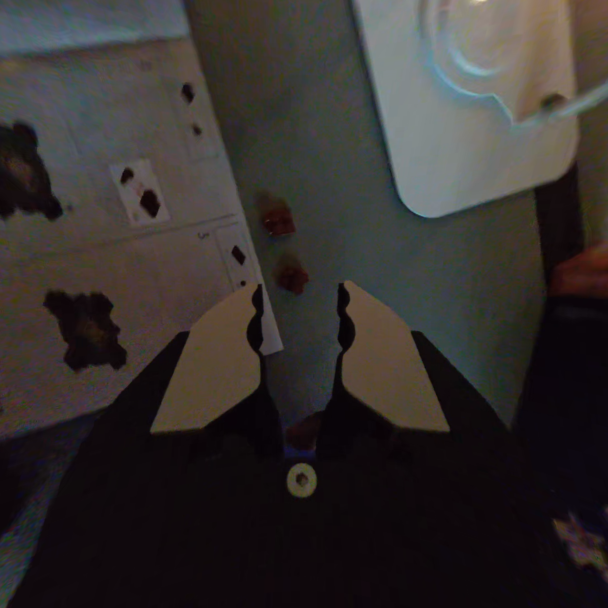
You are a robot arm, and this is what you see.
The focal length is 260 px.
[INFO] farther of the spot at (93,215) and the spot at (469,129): The spot at (469,129).
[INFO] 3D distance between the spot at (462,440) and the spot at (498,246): 8.4 inches.
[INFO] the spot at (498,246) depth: 8.4 inches.
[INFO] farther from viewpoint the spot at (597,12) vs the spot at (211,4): The spot at (597,12).
